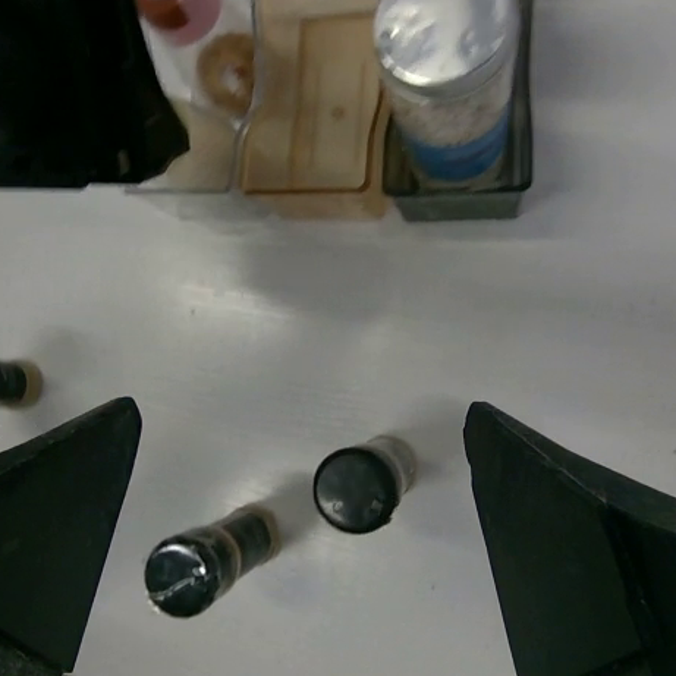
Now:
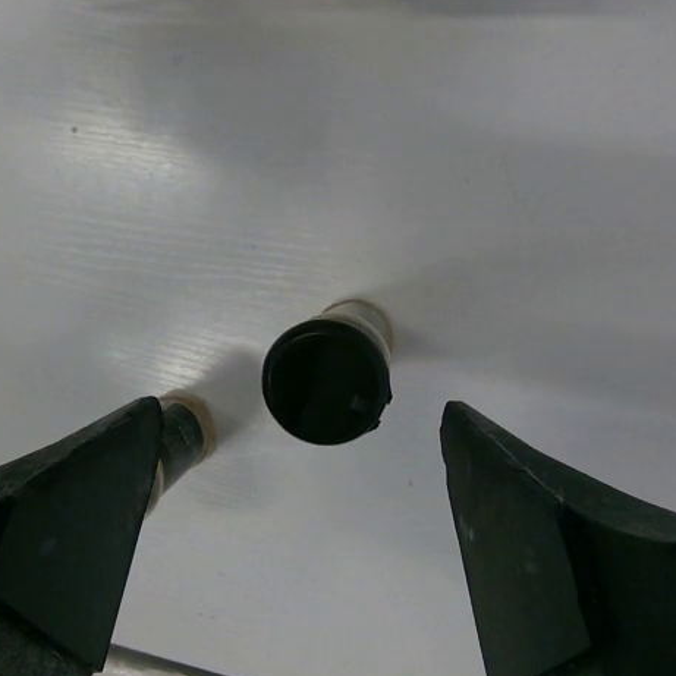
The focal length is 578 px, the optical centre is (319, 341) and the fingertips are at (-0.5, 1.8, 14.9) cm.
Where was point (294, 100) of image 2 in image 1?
[350, 291]
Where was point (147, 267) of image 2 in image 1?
[237, 409]
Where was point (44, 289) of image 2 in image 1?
[162, 424]
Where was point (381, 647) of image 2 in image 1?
out of view
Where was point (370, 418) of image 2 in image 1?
[384, 515]
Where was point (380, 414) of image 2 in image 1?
[391, 512]
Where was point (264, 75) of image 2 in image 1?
[329, 275]
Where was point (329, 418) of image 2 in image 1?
[356, 515]
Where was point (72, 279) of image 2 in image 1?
[183, 417]
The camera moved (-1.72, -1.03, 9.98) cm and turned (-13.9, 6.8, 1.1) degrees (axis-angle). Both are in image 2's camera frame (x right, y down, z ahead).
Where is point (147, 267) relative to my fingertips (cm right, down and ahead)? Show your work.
Match in image 1: (237, 409)
Lens distortion: small, but the point shifts too little to triangulate reliably
Depth by eye ≈ 29.2 cm
Right of the camera = (x − centre x) × depth ÷ focal length = (147 − 319) × 29.2 ÷ 578 = -8.7 cm
Down from the camera = (y − centre y) × depth ÷ focal length = (267 − 341) × 29.2 ÷ 578 = -3.7 cm
From the fingertips = (right, down, depth) − fingertips = (-8.7, -3.7, 29.2) − (-0.5, 1.8, 14.9) = (-8.2, -5.5, 14.3) cm
Would closing now pinch that exact spot? no
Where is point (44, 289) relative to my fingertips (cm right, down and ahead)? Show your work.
Match in image 1: (162, 424)
Lens distortion: small
Corrected for the turn = (162, 424) rotated by (13.9, -6.8, -1.1) degrees = (87, 287)
Disparity in x = 87 − 44 = 43 px
Pixels from centre = 87 − 319 = -232 px
Depth = (focal length × move right − pixels from centre × move ahead) ÷ disparity = (578 × (-1.72) − (-232) × 9.98) ÷ 43 = (-994.16 − (-2315.36)) ÷ 43 = 1321.2 ÷ 43 = 30.7 cm
Right of the camera = (x − centre x) × depth ÷ focal length = (44 − 319) × 30.7 ÷ 578 = -14.6 cm
Down from the camera = (y − centre y) × depth ÷ focal length = (289 − 341) × 30.7 ÷ 578 = -2.8 cm
From the fingertips = (right, down, depth) − fingertips = (-14.6, -2.8, 30.7) − (-0.5, 1.8, 14.9) = (-14.1, -4.6, 15.8) cm
Would closing now pinch that exact spot? no
